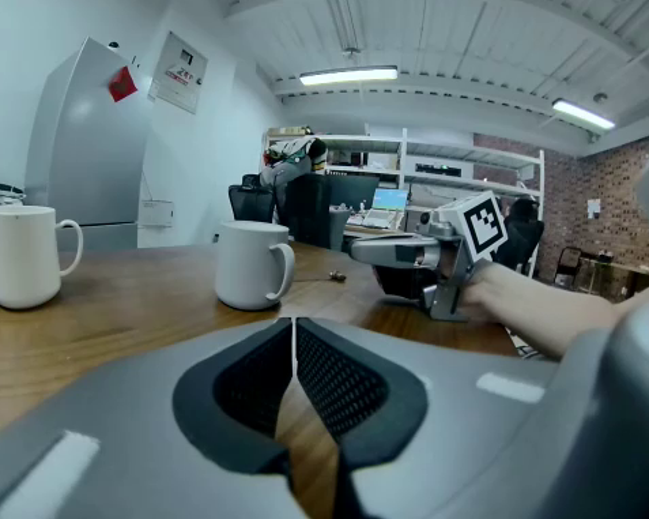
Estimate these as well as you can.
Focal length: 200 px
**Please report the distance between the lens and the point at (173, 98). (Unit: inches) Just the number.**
39.2

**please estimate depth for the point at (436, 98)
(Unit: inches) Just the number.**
85.3

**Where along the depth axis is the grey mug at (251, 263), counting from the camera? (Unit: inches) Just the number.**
8.6

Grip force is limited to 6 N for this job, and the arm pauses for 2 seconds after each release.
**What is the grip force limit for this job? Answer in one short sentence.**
The grip force limit is 6 N.

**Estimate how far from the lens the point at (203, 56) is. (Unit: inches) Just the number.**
41.4

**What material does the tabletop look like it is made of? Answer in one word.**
Wood

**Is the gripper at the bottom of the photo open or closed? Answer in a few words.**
Closed, or nearly closed

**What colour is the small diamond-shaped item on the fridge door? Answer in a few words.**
It is red

